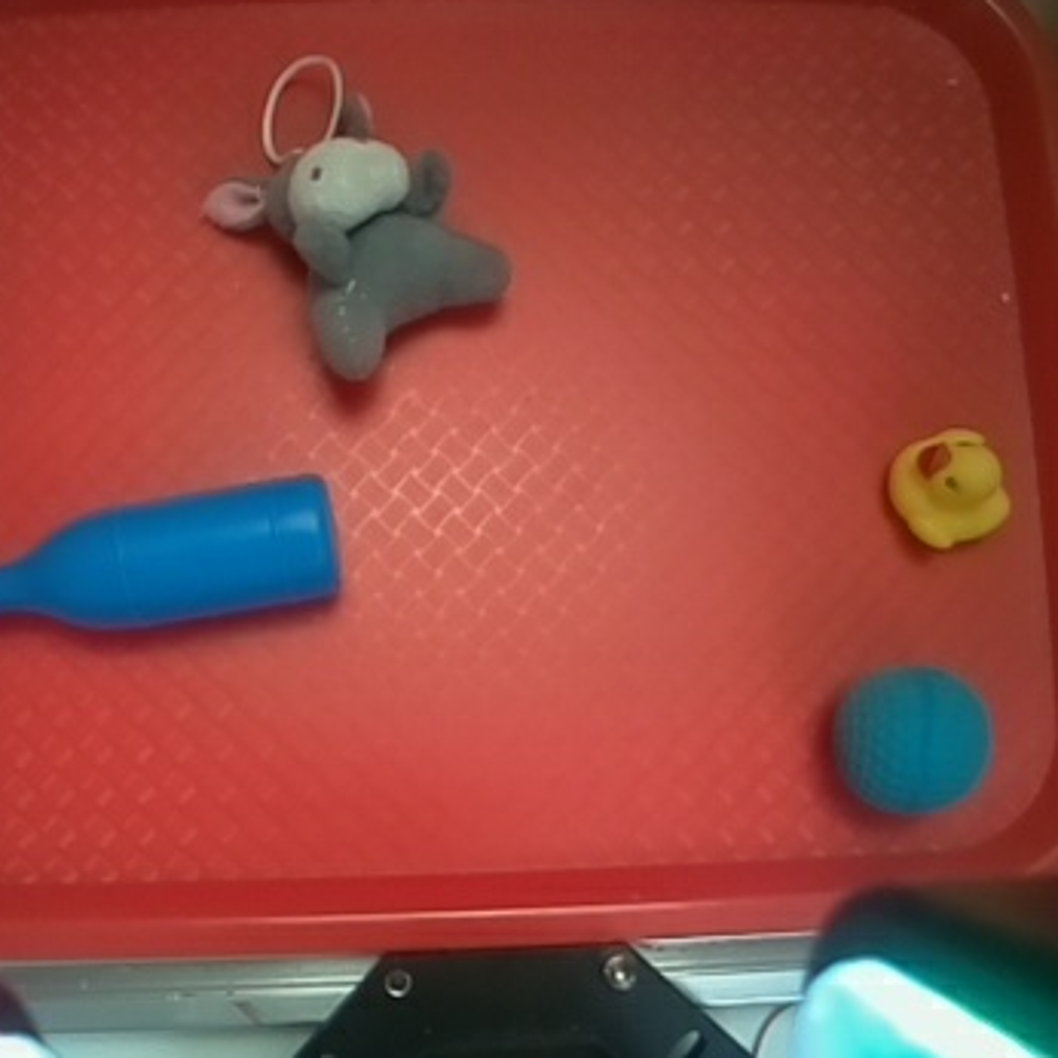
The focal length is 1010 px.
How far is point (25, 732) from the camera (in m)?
0.276
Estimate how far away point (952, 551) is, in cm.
28.7
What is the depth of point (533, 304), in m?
0.287
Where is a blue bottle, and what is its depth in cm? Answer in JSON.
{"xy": [197, 558], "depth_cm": 25.2}
